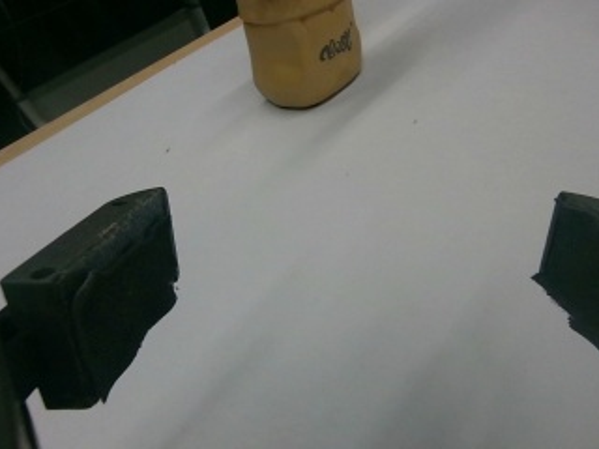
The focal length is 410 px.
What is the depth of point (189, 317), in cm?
18.1
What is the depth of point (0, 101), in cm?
130.3
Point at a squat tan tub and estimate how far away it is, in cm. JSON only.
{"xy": [302, 49], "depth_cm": 26.2}
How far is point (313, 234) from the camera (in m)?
0.201
